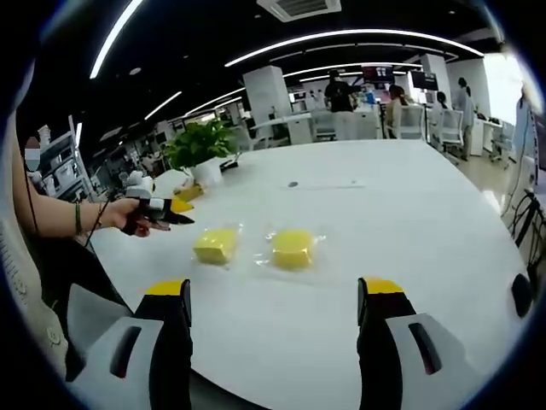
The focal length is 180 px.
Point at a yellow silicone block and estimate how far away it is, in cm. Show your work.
Position in the image: (293, 245)
Opposite edges: (273, 249), (311, 249)
Span in pixels = 311 − 273 = 38 px
Physical span ≈ 7.2 cm
Depth = focal length × physical span / span in pixels = 180 × 7.2 / 38 = 34.1 cm
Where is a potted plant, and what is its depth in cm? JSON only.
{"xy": [196, 149], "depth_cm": 69.1}
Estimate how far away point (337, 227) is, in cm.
38.8
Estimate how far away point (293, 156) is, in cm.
93.8
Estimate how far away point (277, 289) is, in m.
0.288
